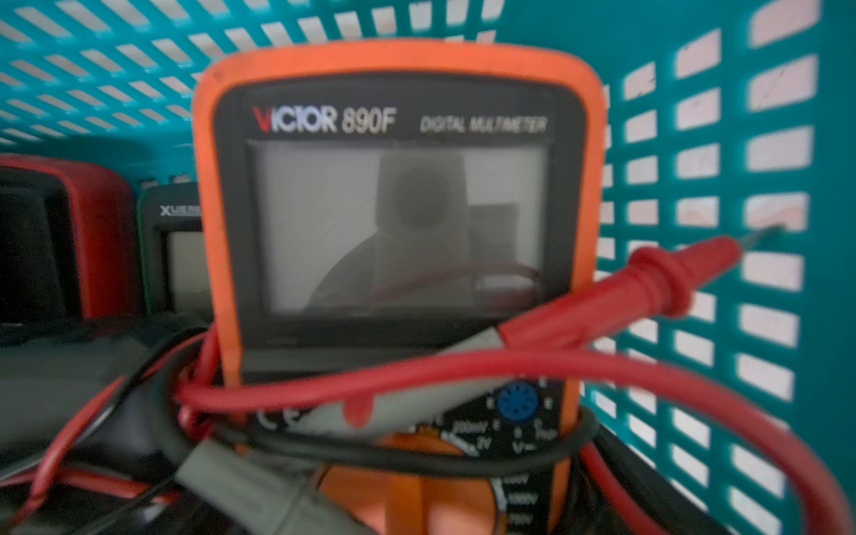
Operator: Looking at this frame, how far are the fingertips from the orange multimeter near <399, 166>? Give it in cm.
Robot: About 7.7 centimeters from the orange multimeter near <399, 166>.
